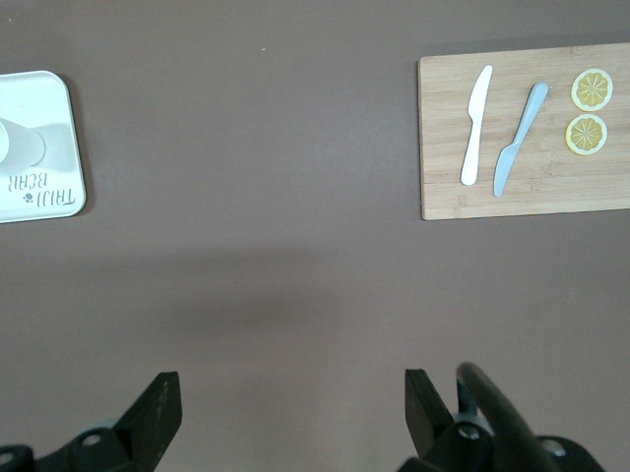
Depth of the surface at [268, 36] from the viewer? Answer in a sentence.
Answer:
Measured from the camera, the surface at [268, 36] is 22.2 in away.
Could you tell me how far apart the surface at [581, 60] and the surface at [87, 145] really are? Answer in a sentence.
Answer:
A straight line from the surface at [581, 60] to the surface at [87, 145] would be 29.5 in long.
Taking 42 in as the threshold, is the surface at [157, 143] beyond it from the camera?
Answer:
no
